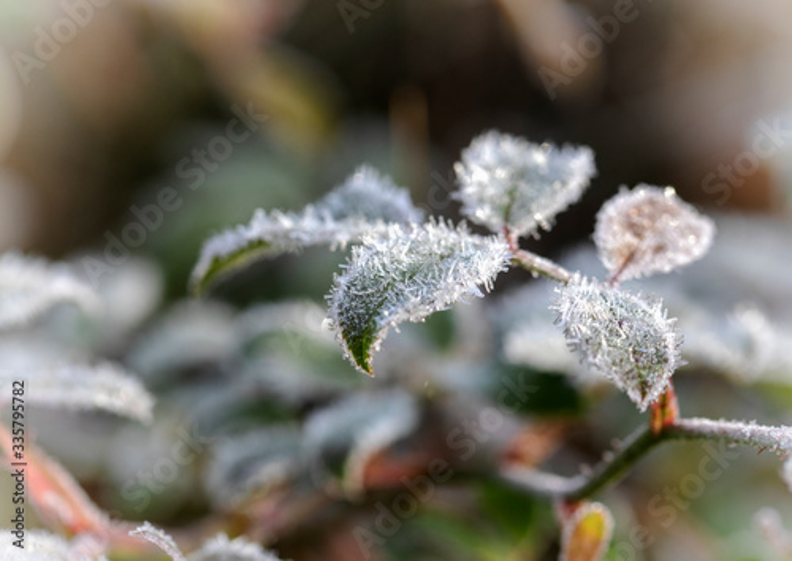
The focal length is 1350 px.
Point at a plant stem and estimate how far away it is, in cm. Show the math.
Position in the image: (534, 260)
Edges: (504, 236), (567, 281)
Size in the image = √((567 − 504)² + (281 − 236)²) = 77 px
True size ≈ 1.1 cm
Distance = focal length × true size / size in the image = 1350 × 1.1 / 77 = 19.3 cm
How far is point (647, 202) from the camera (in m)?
0.206
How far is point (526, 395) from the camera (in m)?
0.264
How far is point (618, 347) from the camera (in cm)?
17.9
